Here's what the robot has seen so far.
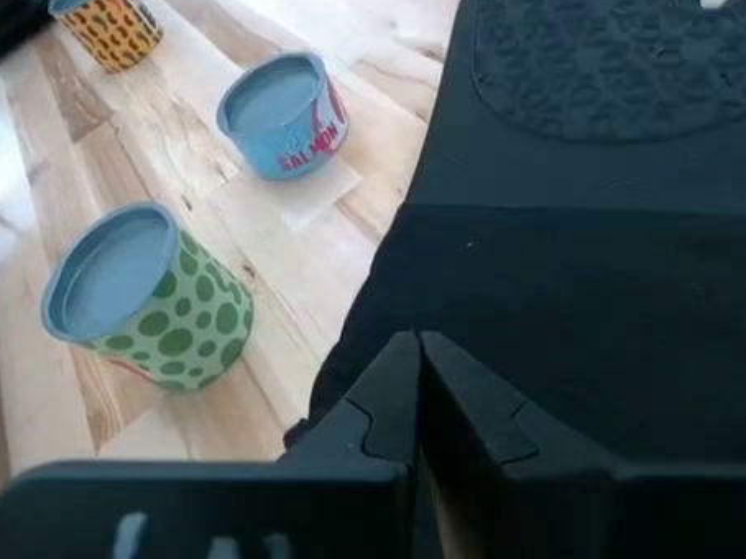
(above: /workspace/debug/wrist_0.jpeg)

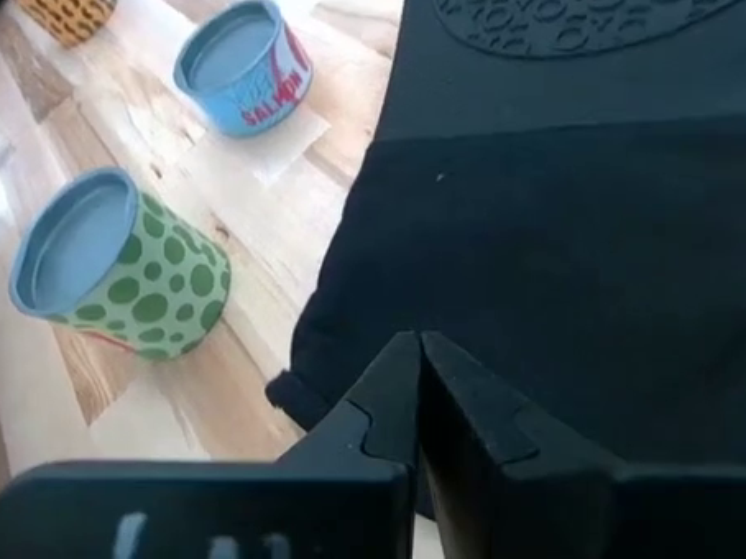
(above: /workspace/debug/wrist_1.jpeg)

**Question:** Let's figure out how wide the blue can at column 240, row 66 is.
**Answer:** About 6.0 cm

